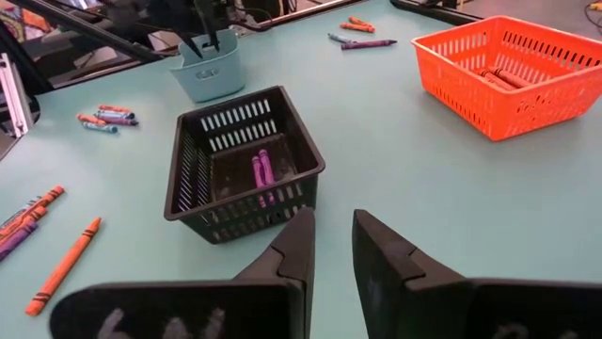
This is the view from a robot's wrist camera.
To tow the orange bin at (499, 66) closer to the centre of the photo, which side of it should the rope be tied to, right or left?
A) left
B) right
A)
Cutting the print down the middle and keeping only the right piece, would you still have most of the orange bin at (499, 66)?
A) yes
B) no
A)
